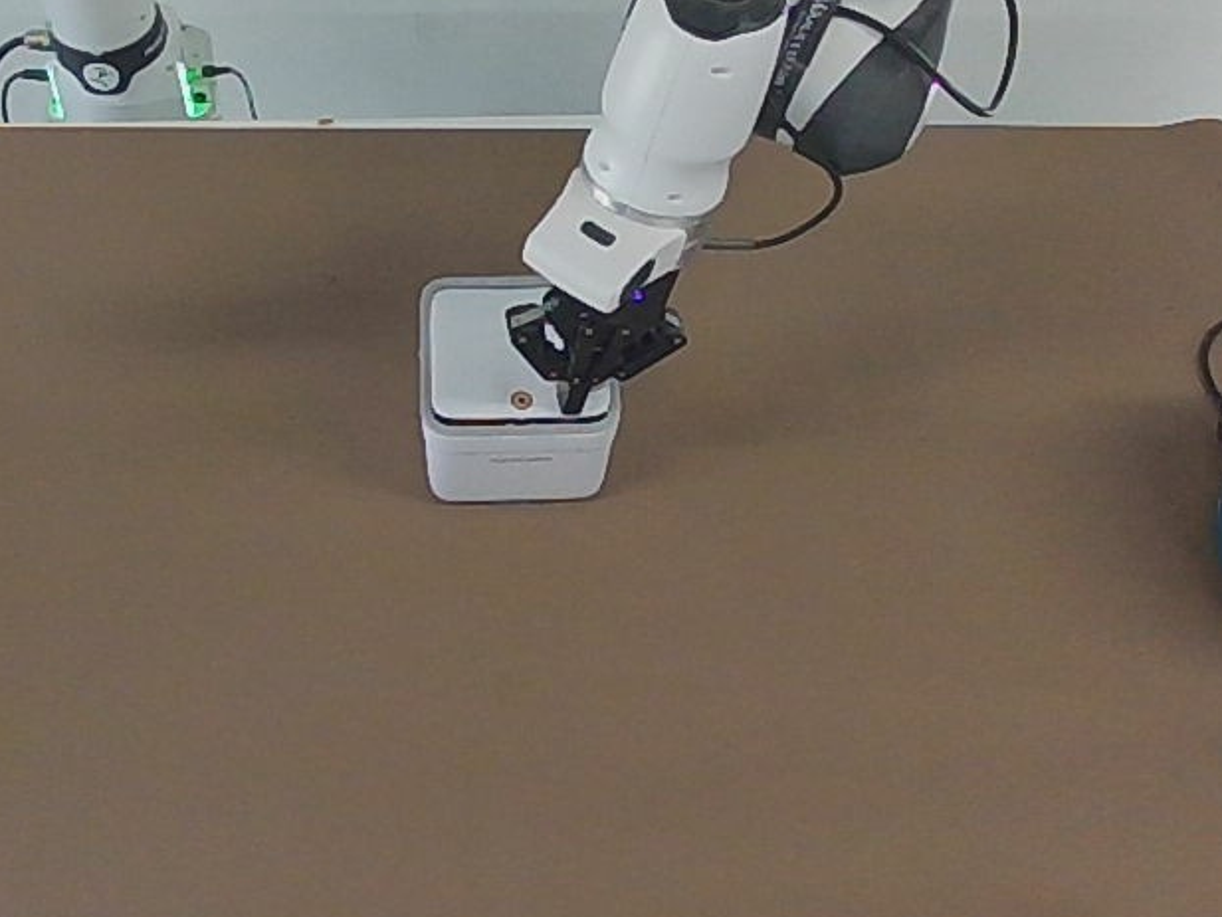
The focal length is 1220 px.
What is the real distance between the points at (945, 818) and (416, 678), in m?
0.389
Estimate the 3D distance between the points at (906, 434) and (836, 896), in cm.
39.0
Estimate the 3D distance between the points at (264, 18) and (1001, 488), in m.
1.338
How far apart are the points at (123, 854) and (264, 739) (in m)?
0.118
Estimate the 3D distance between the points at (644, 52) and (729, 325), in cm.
50.1
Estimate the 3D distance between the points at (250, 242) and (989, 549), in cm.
70.4
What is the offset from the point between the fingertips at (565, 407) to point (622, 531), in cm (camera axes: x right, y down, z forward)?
5.2, 10.4, 9.0
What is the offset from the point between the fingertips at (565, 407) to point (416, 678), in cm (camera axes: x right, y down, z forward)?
-11.0, 20.3, 1.2
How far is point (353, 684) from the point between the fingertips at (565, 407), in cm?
26.0
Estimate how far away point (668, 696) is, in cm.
90.3
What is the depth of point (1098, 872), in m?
0.835
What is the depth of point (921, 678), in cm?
91.7
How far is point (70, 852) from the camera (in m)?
0.830
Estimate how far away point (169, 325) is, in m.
1.094
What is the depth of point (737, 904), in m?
0.821
